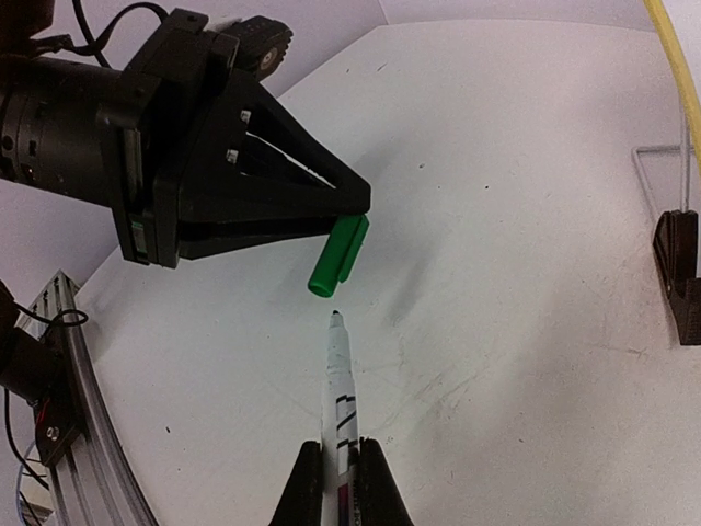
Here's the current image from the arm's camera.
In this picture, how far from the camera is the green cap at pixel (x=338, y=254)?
0.154 meters
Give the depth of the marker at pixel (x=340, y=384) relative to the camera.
0.110 meters
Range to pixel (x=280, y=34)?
0.185 meters
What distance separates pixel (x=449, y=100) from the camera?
0.356 meters
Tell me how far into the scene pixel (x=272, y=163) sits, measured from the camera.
0.164 meters
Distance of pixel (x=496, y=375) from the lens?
0.175 meters
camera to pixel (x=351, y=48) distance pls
0.591 meters
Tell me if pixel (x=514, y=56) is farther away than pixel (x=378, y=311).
yes
